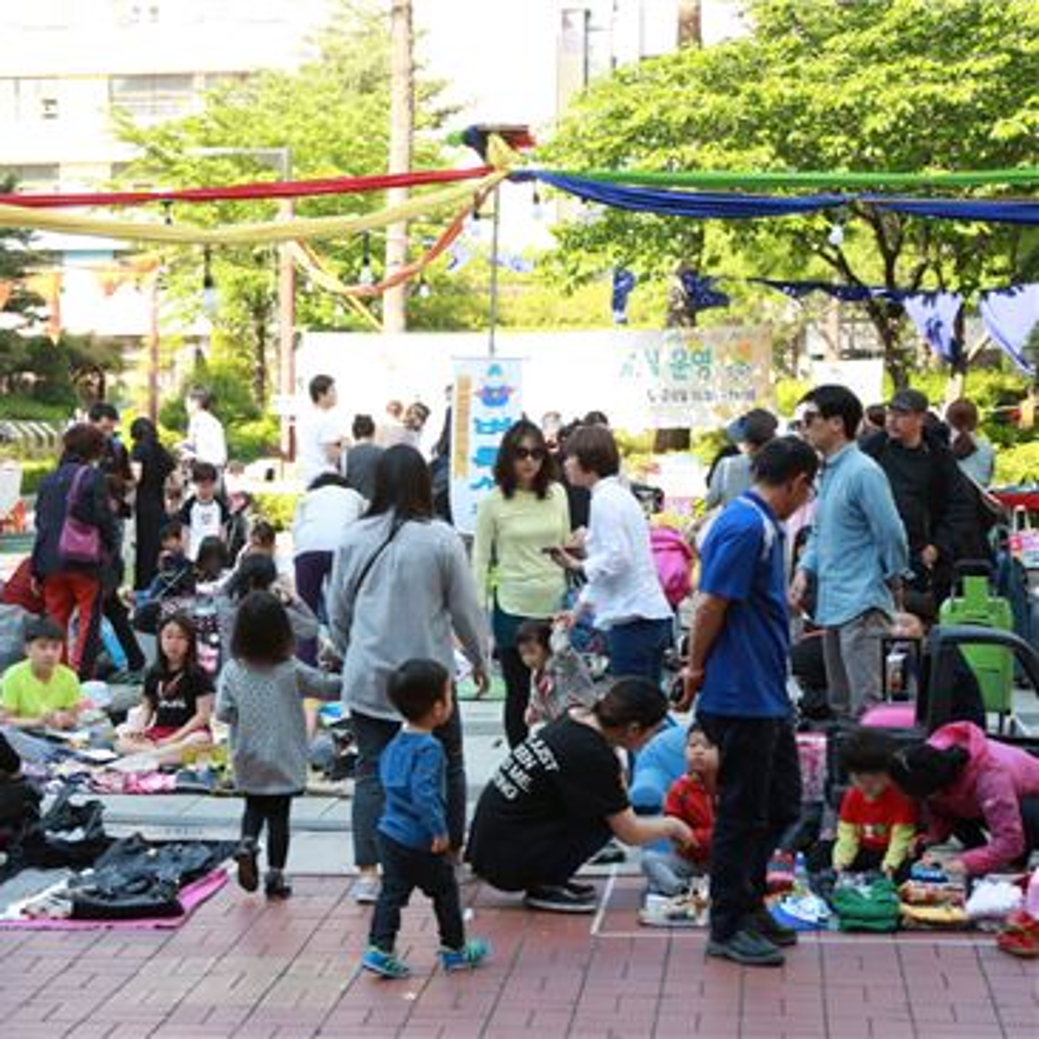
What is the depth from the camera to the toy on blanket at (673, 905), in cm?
918.8
